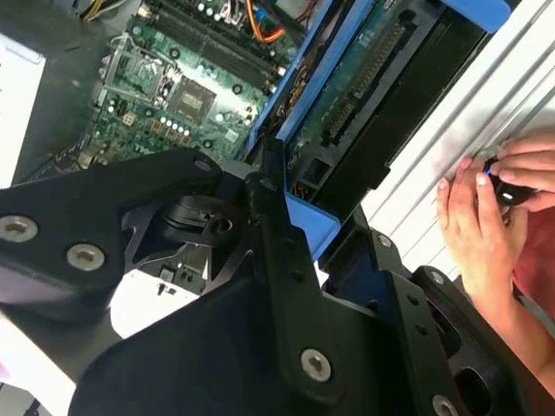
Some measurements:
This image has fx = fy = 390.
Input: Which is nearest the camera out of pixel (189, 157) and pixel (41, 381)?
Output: pixel (41, 381)
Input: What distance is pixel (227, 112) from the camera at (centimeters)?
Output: 43.6
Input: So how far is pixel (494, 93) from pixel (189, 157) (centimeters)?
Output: 45.0
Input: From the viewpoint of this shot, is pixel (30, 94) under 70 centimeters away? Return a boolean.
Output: true
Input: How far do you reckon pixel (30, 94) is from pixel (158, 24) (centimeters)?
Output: 15.4
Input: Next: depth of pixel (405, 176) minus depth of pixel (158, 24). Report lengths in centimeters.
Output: 11.4
